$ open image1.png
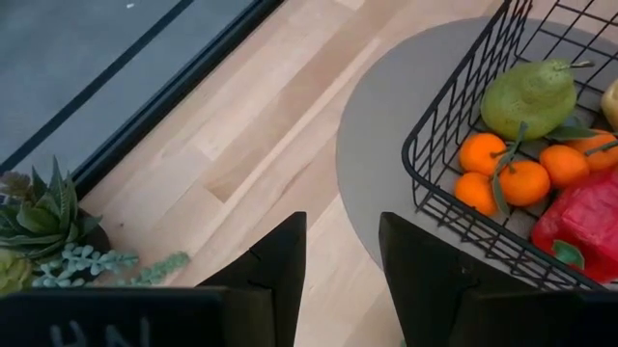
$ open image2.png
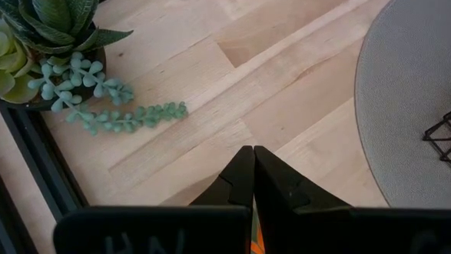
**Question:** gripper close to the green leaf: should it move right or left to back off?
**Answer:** right

